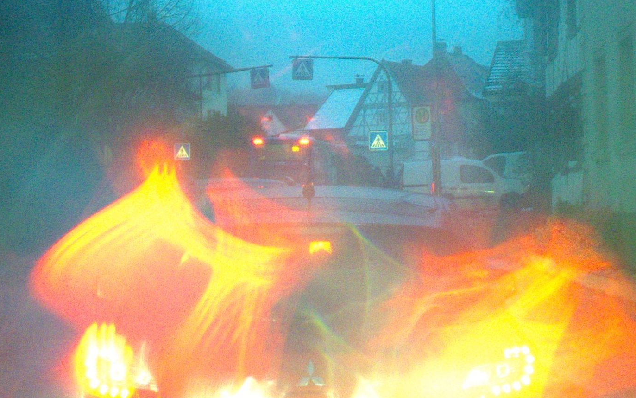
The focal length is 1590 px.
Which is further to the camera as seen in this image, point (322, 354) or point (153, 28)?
point (153, 28)

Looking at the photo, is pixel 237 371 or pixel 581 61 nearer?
pixel 237 371

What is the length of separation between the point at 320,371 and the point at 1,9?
33.5 meters

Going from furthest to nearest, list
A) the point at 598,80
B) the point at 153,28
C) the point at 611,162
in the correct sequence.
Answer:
the point at 153,28
the point at 598,80
the point at 611,162

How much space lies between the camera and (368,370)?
4.92 meters

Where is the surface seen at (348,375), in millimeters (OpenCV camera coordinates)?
(93, 542, 4906)

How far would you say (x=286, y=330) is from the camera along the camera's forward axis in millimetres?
4881

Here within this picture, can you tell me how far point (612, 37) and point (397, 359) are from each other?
17.7m

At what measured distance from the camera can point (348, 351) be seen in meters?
4.91

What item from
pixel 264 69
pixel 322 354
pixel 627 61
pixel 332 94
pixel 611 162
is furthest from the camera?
pixel 264 69

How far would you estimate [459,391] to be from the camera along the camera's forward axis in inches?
195

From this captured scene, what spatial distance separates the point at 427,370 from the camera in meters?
4.92

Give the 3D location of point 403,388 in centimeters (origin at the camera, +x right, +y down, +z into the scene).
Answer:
(26, 58, 490)

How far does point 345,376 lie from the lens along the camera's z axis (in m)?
4.93

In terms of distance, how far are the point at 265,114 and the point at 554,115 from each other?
3982 centimetres

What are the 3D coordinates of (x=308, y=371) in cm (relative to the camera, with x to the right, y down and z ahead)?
(-3, 53, 493)

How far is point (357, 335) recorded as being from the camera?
4.89 metres

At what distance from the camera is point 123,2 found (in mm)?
45601

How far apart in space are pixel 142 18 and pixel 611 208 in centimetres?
2648

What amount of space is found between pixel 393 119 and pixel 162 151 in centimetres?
1364

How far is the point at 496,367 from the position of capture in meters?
4.99

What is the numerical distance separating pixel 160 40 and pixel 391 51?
1718 centimetres
